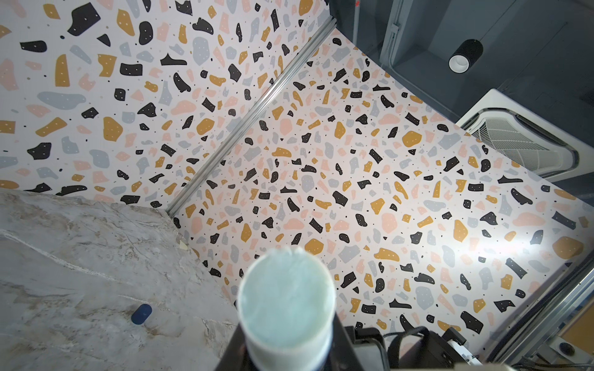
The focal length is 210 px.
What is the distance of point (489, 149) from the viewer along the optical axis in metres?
0.69

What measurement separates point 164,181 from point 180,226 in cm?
18.6

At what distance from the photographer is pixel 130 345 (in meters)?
0.36

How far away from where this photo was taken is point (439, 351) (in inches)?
7.54

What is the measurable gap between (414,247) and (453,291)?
5.98 inches

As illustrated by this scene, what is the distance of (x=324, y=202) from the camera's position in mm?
744

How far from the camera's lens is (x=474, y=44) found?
160.7 cm

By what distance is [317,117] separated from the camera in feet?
2.59

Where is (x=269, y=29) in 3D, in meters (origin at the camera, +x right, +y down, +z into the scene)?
(-0.073, -0.480, 0.643)

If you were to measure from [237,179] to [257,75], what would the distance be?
1.166 feet

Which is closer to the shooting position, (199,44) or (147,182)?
(199,44)

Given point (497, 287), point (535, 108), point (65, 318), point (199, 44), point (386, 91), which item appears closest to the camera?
point (65, 318)

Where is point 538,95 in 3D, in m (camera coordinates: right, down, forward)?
(2.110, -0.809, 1.787)

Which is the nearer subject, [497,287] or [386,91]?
[497,287]

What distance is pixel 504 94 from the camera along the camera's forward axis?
1.74 meters

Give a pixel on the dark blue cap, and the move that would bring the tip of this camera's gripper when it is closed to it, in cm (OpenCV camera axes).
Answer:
(141, 314), offset (-29.1, 16.3, 30.7)

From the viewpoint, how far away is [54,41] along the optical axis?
14.02 inches

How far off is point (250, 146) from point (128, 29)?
1.487ft
